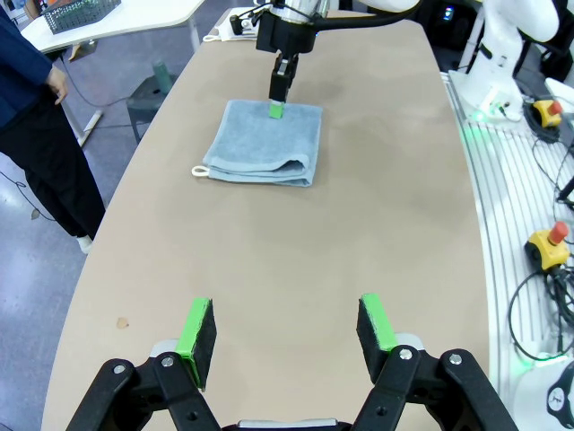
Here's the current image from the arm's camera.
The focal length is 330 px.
Is the spot at pixel x=327, y=231 further away from the camera than the spot at pixel x=441, y=321? -> yep
So how far is the spot at pixel x=441, y=321 from the spot at pixel x=491, y=29? [cm] -> 73.4 centimeters or so.
distance from camera to the spot at pixel x=36, y=290? [cm] -> The camera is 131.5 centimeters from the spot at pixel x=36, y=290.
quick q: the spot at pixel x=491, y=29 under 46 centimeters from the cam? -> nope
Which is farther from the spot the photo was taken from, the spot at pixel x=499, y=328 or the spot at pixel x=73, y=30? -> The spot at pixel x=73, y=30 is farther.
Next, the distance between the spot at pixel x=87, y=239 and the spot at pixel x=499, y=328. [cm] -> 159.2 centimeters or so.
Looking at this photo, what's the depth of the spot at pixel x=87, y=239? [cm] -> The camera is 134.6 centimeters from the spot at pixel x=87, y=239.
Please determine how far apart the spot at pixel x=327, y=231 and the spot at pixel x=36, y=290 are. [cm] -> I'd say 164.7 centimeters.
